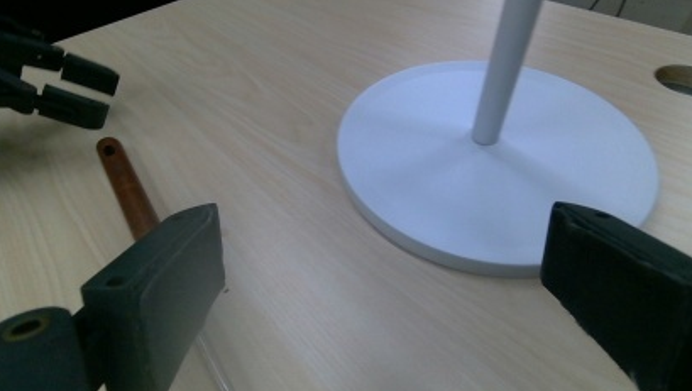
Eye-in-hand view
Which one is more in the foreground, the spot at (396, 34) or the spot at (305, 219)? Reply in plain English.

Measured from the camera, the closer of the spot at (396, 34) and the spot at (305, 219) is the spot at (305, 219).

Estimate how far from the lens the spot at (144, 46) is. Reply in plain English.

Measured from the camera, the spot at (144, 46) is 41.6 cm away.

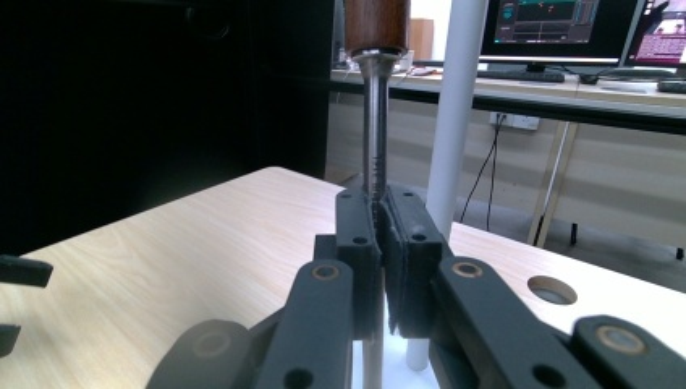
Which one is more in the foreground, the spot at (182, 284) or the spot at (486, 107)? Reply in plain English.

Measured from the camera, the closer of the spot at (182, 284) and the spot at (486, 107) is the spot at (182, 284).

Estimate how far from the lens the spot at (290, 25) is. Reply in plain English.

Measured from the camera, the spot at (290, 25) is 136.4 cm away.

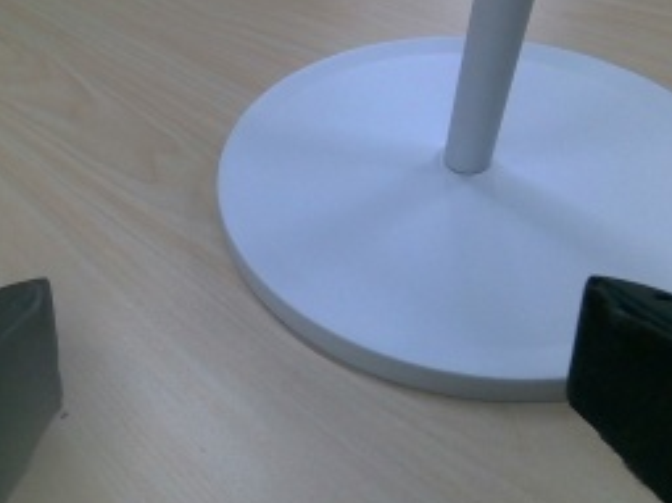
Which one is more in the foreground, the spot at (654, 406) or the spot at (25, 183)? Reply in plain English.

Measured from the camera, the closer of the spot at (654, 406) and the spot at (25, 183) is the spot at (654, 406).

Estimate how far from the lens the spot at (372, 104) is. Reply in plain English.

Measured from the camera, the spot at (372, 104) is 26.9 cm away.

